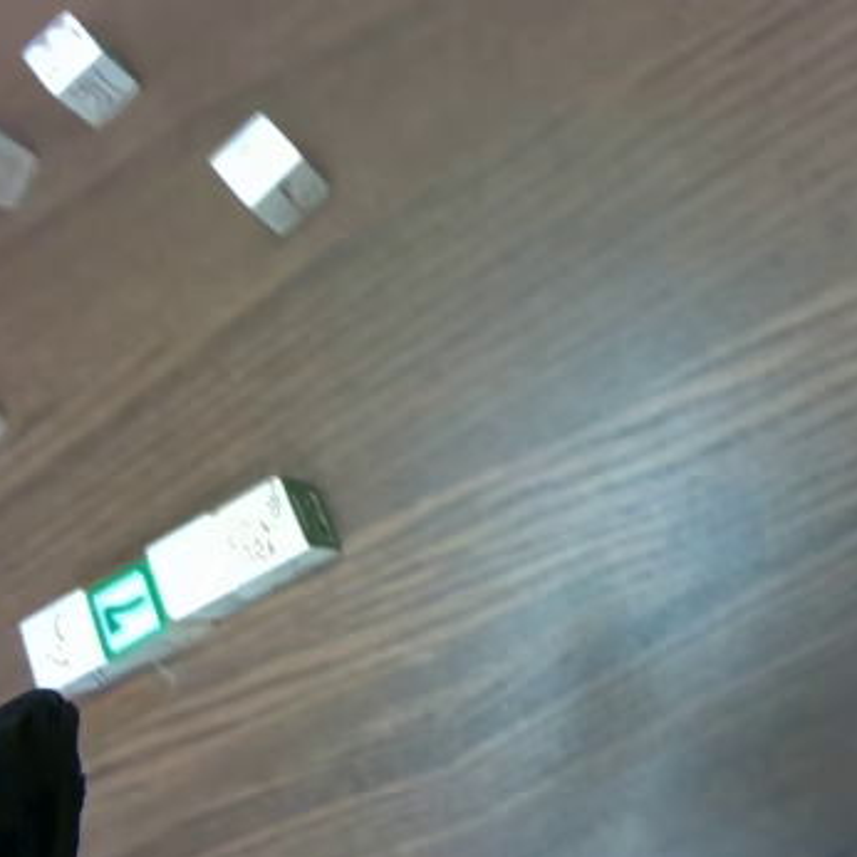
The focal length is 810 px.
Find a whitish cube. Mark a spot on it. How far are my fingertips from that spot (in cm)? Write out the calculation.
Where the fingertips would meet: at (498, 736), depth ≈ 9.5 cm
Whitish cube: at (92, 85), depth ≈ 36.3 cm
Ahead = object depth - fingertip depth = 36.3 - 9.5 = 26.8 cm
Right of the fingertips ≈ -18.5 cm
Down from the fingertips ≈ -19.7 cm
Distance = sqrt(ahead^2 + right^2 + down^2) = sqrt(26.8^2 + (-18.5)^2 + (-19.7)^2) = 38.1 cm
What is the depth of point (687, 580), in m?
0.28
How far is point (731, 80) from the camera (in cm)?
31.2
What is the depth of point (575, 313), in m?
0.31
